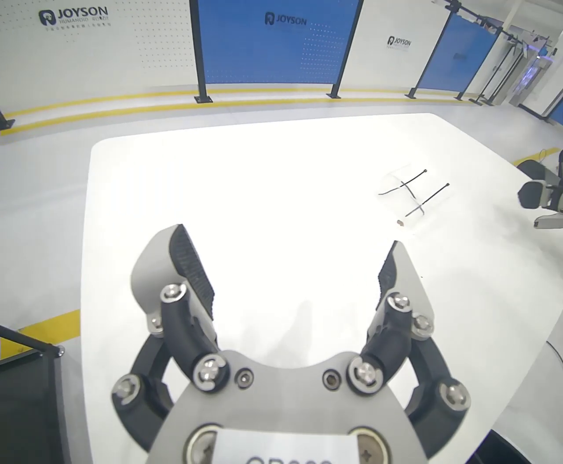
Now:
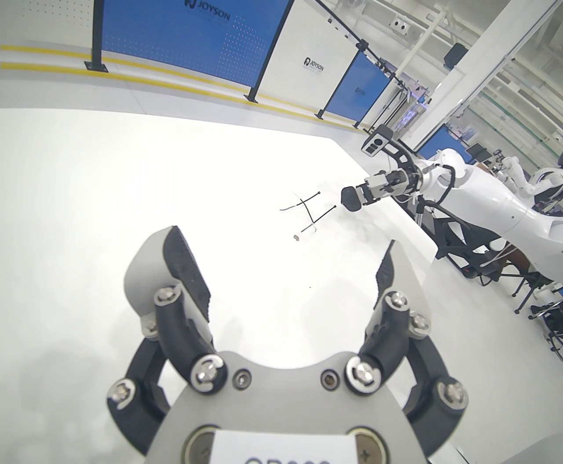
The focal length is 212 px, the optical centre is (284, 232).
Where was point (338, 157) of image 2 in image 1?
[444, 131]
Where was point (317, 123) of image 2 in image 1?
[410, 104]
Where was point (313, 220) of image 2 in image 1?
[419, 203]
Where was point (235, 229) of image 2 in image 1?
[332, 214]
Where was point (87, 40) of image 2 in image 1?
[194, 78]
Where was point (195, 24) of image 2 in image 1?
[276, 38]
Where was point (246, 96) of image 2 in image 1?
[329, 94]
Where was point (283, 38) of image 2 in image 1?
[361, 24]
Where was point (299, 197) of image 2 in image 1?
[399, 179]
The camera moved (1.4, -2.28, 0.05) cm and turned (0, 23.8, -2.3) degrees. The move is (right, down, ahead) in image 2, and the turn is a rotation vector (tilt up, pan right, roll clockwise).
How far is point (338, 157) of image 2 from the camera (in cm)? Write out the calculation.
Match in image 1: (444, 131)
Lens distortion: too large to triangulate
Depth by eye: about 77.4 cm
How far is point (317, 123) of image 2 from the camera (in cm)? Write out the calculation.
Match in image 1: (410, 104)
Lens distortion: small
With the camera's turn undone = (410, 104) rotated by (0, -23.8, 2.3) degrees = (314, 124)
Parallax in x = 314 - 317 = -3 px, too small to triangulate
Depth by eye: about 319.6 cm
